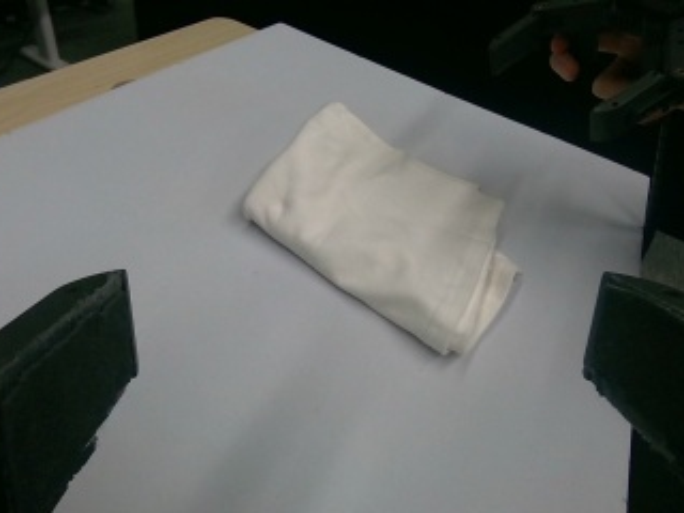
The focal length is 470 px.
Query: Looking at this photo, what's the depth of the surface at (565, 33)? Roughly is fine.
Result: About 33 centimetres.
Query: Can you estimate how far the surface at (396, 80) is from the surface at (225, 129)? Roughly is fine.
Result: About 25 centimetres.
Query: Please determine how far apart the surface at (586, 394) and the surface at (296, 413) are. Roughly is fine.
Result: About 19 centimetres.
